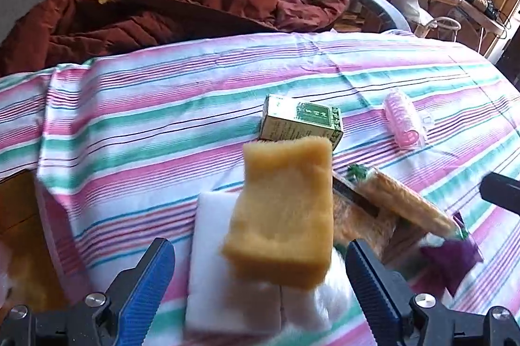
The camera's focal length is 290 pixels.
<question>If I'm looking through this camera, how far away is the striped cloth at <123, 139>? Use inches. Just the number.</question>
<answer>9.2</answer>
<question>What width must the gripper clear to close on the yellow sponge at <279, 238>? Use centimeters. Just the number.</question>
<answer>5.1</answer>
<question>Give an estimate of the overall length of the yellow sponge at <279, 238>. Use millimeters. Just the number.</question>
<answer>79</answer>
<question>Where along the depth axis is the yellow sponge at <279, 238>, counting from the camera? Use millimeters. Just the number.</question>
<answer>133</answer>
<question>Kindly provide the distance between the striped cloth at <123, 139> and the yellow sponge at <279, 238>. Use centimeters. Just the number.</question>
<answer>17.4</answer>
